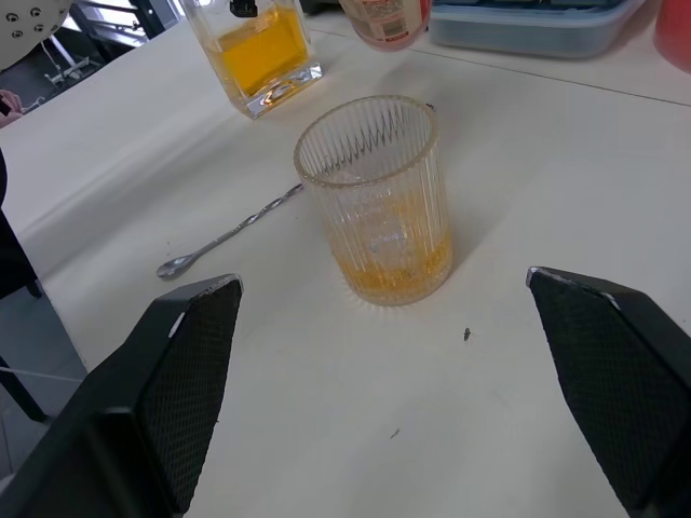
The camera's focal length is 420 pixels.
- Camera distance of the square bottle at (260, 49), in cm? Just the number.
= 38
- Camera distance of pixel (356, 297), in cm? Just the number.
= 25
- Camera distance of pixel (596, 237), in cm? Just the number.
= 23
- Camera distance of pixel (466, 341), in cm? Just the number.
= 21
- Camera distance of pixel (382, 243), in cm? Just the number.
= 20
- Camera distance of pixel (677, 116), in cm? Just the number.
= 27
